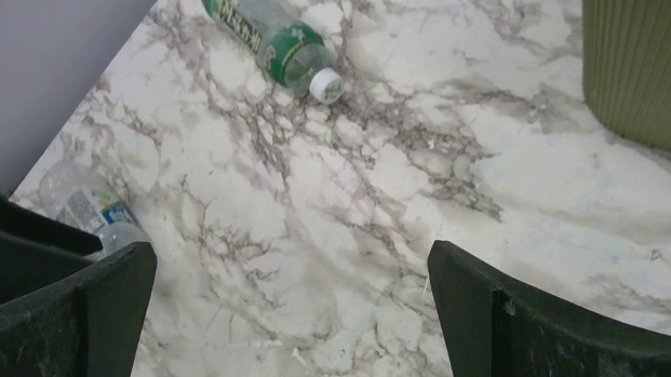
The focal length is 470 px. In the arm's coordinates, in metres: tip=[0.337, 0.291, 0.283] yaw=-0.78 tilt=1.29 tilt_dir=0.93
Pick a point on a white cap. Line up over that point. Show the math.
White cap: pixel (327, 84)
Spot straight below the gripper: (441, 324)
Gap right in the image ≈ -0.070 m
Gap up in the image ≈ 0.213 m
Image right, in the arm's axes = (cos(yaw), sin(yaw)) = (cos(-0.78), sin(-0.78)) = (0.711, -0.703)
Image up, in the arm's axes = (-sin(yaw), cos(yaw)) = (0.703, 0.711)
Move = gap right × image right + gap up × image up = -0.070 × (0.711, -0.703) + 0.213 × (0.703, 0.711) = (0.100, 0.201) m
Goal = tip + move = (0.337, 0.291) + (0.100, 0.201) = (0.437, 0.492) m
Distance to move = √(0.100² + 0.201²) = 0.225 m
Already lined up (within 0.02 m)? 0.225 ≥ 0.02, so no
